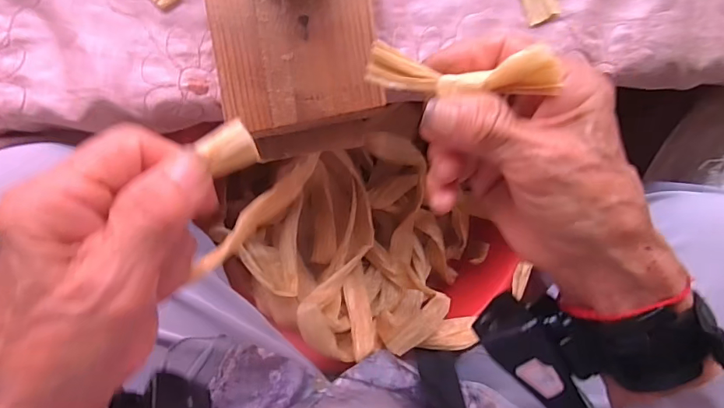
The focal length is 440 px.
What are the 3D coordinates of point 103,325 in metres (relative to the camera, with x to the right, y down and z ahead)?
(-0.083, 0.039, 0.144)

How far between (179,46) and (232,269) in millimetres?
189

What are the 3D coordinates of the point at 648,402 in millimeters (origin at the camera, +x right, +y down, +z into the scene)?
(130, 90, 201)

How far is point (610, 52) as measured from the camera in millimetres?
301

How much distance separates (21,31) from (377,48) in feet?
0.721

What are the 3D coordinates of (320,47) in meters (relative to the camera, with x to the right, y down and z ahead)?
(-0.022, -0.085, 0.240)

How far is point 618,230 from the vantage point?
17.3cm

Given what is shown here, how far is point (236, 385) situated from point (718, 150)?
17.77 inches

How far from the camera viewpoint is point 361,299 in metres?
0.380

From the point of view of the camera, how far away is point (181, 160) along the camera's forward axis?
0.542ft

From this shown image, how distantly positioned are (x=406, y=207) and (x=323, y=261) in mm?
98

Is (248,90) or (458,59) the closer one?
(458,59)

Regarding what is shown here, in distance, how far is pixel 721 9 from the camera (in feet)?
1.018

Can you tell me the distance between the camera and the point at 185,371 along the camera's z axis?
10.55 inches

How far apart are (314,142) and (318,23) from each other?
0.212 ft

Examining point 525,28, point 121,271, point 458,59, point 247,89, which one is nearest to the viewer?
point 121,271

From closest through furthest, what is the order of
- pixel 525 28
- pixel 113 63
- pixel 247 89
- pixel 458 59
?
pixel 458 59 → pixel 247 89 → pixel 113 63 → pixel 525 28

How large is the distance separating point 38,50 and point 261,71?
13.8cm

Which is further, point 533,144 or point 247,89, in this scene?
point 247,89

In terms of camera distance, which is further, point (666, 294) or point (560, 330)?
point (560, 330)

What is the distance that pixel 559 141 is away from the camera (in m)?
0.171

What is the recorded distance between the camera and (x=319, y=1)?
23.9 cm

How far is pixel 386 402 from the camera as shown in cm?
29.8
